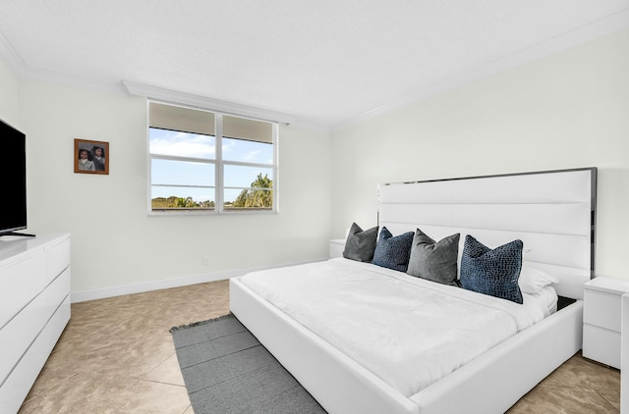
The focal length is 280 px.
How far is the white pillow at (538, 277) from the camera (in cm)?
218.0
